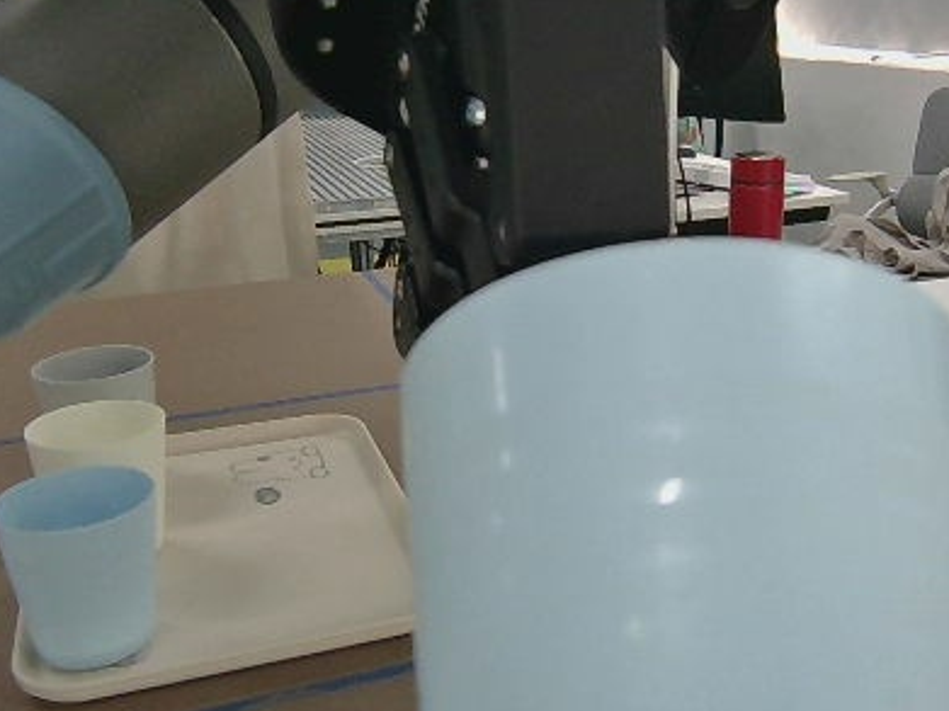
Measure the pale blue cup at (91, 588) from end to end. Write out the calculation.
Physical size ≈ 10.1 cm
Edges: (65, 472), (109, 664)
Size in pixels = sqrt((109 - 65)^2 + (664 - 472)^2) = 197 px
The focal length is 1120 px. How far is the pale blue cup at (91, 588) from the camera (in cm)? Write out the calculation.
Depth = focal length * physical size / size in pixels = 1120 * 10.1 / 197 = 57.4 cm
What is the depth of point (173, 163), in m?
0.351
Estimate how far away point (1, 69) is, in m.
0.327
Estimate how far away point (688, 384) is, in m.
0.148
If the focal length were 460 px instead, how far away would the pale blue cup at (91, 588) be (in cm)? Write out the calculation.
Depth = focal length * physical size / size in pixels = 460 * 10.1 / 197 = 23.6 cm
